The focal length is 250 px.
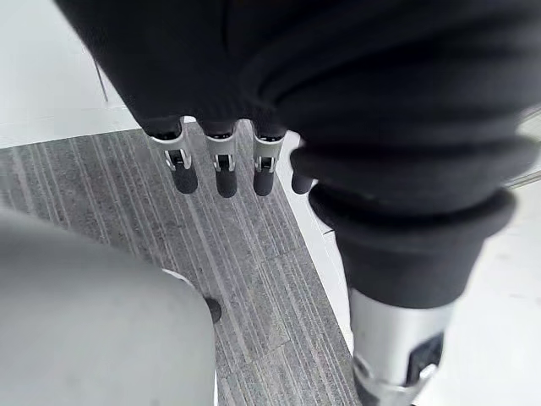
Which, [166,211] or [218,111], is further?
[166,211]

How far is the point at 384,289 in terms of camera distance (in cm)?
6.3

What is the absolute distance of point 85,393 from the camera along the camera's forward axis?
0.097 metres

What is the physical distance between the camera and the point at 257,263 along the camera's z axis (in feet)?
2.193

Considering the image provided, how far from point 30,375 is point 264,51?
0.408ft

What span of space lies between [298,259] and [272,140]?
23.19 inches

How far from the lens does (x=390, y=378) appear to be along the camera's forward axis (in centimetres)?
7.1

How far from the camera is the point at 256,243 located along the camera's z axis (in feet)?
2.222

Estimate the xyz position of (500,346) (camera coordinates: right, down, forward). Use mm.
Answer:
(326, 200, 369)

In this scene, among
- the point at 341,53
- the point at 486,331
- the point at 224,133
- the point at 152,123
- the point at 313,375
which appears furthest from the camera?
the point at 313,375

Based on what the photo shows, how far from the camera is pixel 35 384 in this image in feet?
0.277

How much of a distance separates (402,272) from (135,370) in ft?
0.439

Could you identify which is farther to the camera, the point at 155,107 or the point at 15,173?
the point at 15,173

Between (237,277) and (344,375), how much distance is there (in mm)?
408

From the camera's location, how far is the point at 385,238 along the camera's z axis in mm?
56

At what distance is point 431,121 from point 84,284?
15.3 centimetres

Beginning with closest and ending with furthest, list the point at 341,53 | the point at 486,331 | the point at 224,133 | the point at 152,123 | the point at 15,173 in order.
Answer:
the point at 341,53 < the point at 152,123 < the point at 224,133 < the point at 486,331 < the point at 15,173

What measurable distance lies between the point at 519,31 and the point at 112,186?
2.271 ft

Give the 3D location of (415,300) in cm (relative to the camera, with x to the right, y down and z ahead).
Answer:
(3.3, 2.2, 6.1)

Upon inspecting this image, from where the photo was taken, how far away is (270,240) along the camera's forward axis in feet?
2.273

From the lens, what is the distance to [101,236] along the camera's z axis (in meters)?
0.559

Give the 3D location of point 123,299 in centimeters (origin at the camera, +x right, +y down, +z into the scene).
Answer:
(-8.3, 4.9, 13.8)

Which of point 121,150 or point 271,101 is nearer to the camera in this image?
point 271,101
